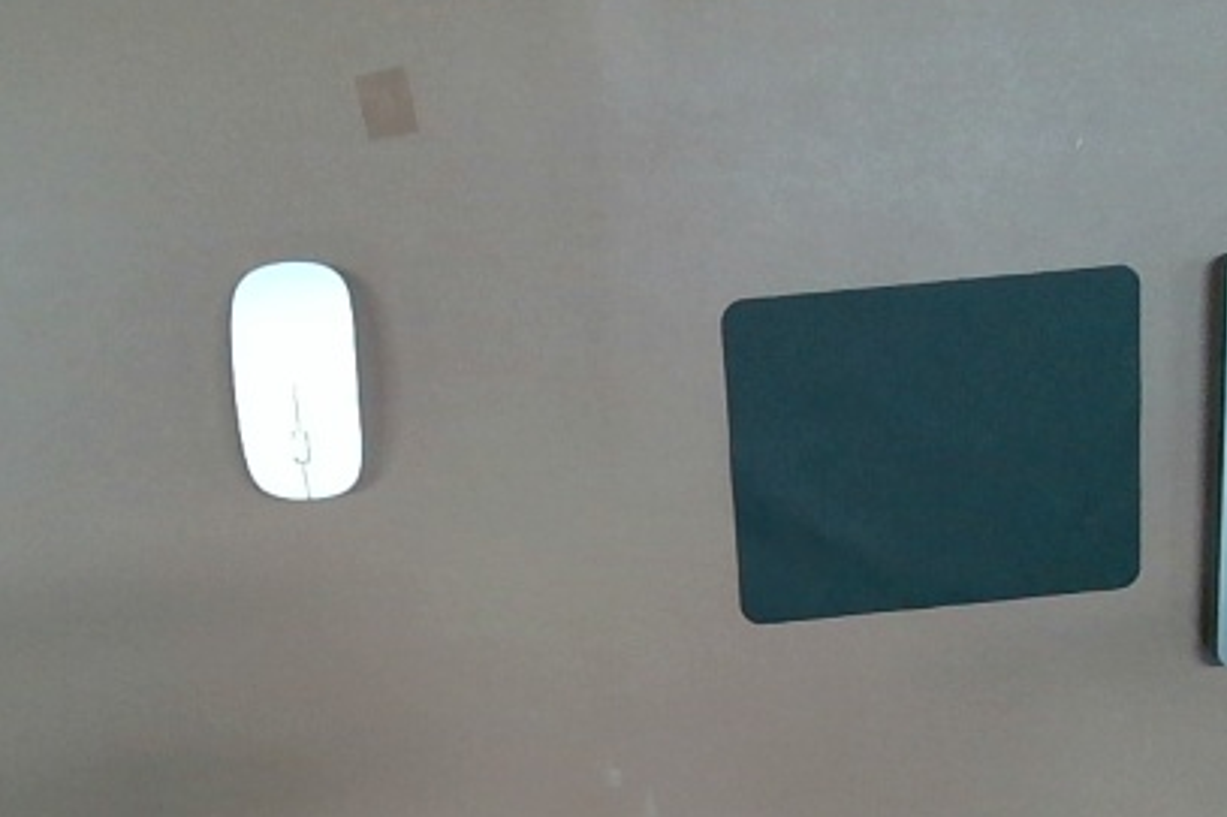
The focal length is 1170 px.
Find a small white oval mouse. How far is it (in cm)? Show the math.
Location: (293, 327)
Edges: (287, 262), (304, 500)
Size in the image = sqrt((304 - 287)^2 + (500 - 262)^2) = 239 px
Real size ≈ 11.4 cm
Depth = focal length * real size / size in the image = 1170 * 11.4 / 239 = 55.8 cm
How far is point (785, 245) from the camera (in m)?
0.562
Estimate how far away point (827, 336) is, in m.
0.571
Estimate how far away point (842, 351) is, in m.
0.572
